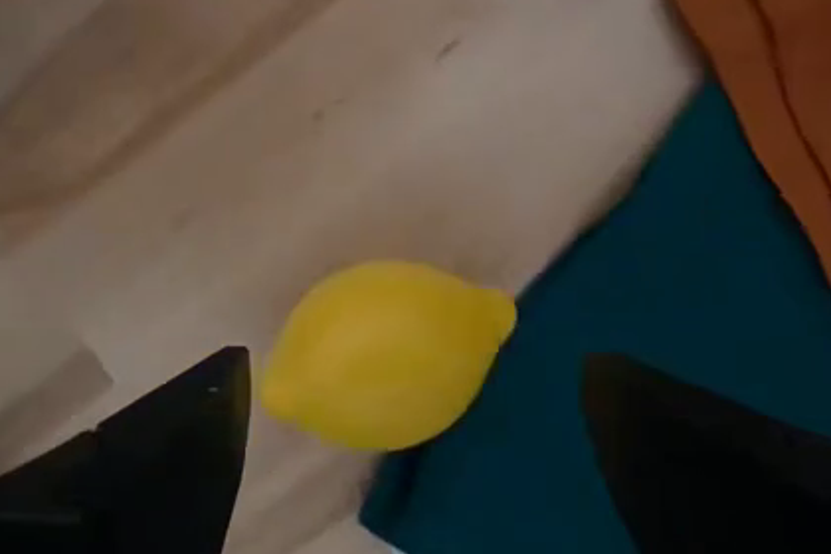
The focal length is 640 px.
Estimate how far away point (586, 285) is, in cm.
17.1
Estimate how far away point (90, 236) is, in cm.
16.0
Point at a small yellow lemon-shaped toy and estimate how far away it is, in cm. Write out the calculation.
Pixel: (392, 335)
Edge pixels: (344, 443), (426, 265)
Size in pixels = √((426 - 344)² + (443 - 265)²) = 196 px
True size ≈ 4.6 cm
Distance from the camera = focal length × true size / size in pixels = 640 × 4.6 / 196 = 15.0 cm
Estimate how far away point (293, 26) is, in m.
0.15
